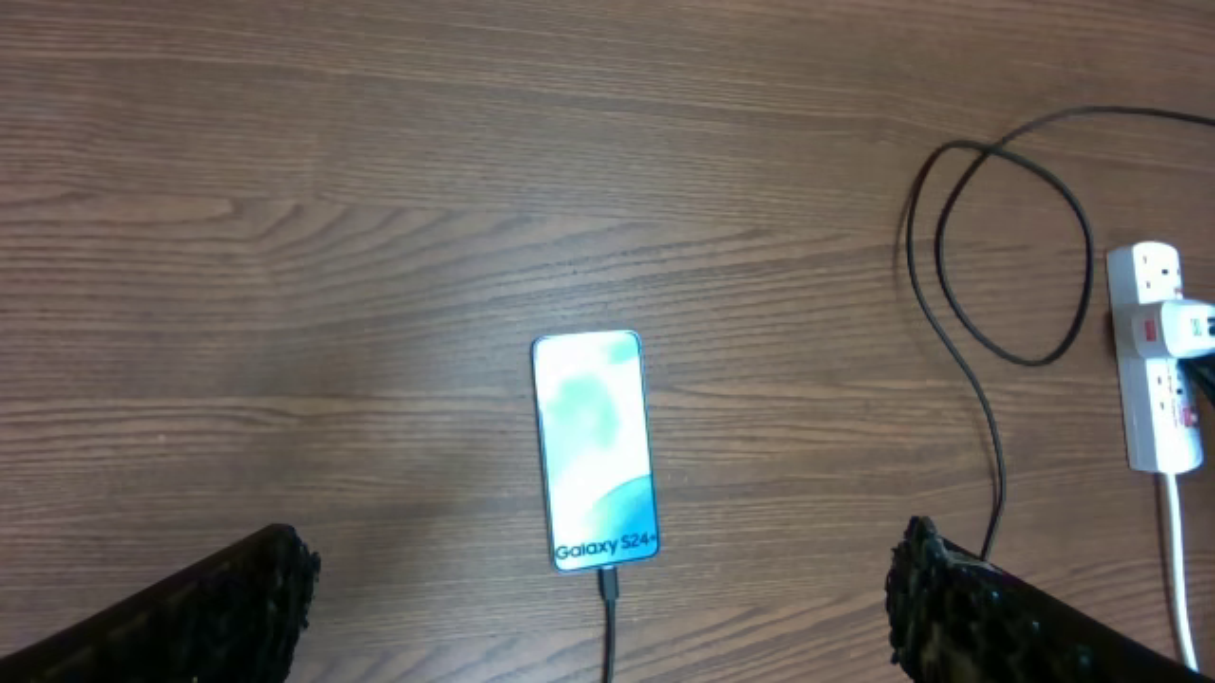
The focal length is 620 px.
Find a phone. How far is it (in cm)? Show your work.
Location: (589, 369)
Endpoints: (585, 333), (606, 563)
Apparent span = √((606 − 585)² + (563 − 333)²) = 231 px
True span ≈ 15.7 cm
Depth = focal length × true span / apparent span = 620 × 15.7 / 231 = 42.1 cm
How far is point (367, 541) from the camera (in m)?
0.386
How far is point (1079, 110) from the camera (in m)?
0.577
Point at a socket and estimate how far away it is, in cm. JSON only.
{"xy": [1141, 264], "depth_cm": 54.8}
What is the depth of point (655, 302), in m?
0.450
